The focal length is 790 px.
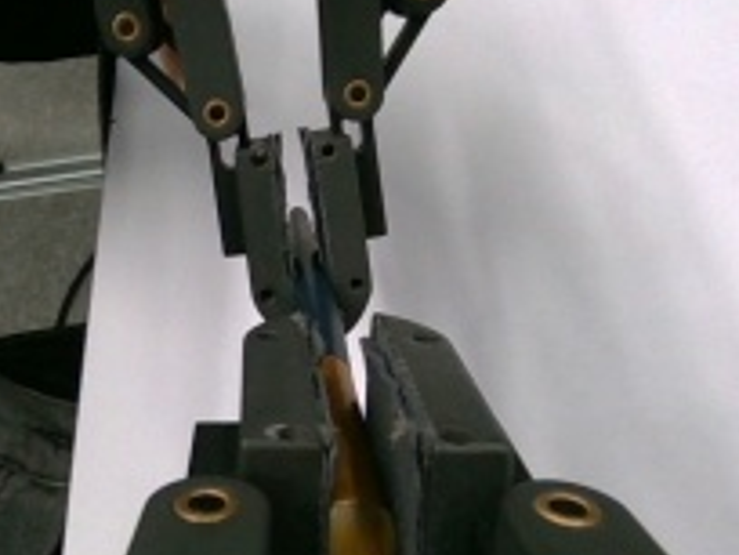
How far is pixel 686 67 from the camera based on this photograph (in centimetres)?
32.4

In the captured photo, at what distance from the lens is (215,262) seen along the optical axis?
0.276 m

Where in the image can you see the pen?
[345,429]

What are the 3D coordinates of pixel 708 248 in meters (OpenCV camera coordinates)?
(0.106, -0.009, 0.269)

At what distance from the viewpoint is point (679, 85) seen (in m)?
0.318

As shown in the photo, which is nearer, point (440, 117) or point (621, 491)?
point (621, 491)

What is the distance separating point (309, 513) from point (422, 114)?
0.843ft

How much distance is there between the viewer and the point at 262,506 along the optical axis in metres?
0.070

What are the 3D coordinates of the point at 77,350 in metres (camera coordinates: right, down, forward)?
(-0.156, 0.038, 0.402)

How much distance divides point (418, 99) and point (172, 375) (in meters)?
0.151

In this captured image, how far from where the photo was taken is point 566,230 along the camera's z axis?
0.907 feet

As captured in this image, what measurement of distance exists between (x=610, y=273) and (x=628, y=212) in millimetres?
28

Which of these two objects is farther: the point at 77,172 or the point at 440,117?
the point at 77,172

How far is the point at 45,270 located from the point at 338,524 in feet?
3.553

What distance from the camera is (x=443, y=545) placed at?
0.255ft

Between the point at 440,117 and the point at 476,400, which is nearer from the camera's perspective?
the point at 476,400

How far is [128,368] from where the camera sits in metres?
0.250

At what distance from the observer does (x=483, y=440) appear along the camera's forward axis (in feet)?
0.256
